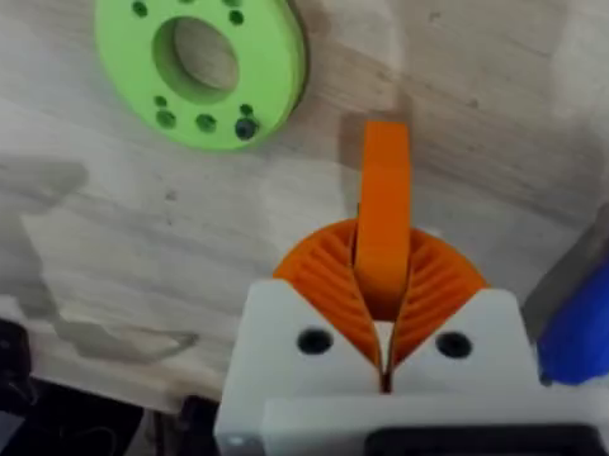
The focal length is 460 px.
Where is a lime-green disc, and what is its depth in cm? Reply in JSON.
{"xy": [216, 119], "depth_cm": 21.7}
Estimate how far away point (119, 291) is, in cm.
32.3
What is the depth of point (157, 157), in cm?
25.5
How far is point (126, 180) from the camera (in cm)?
26.6
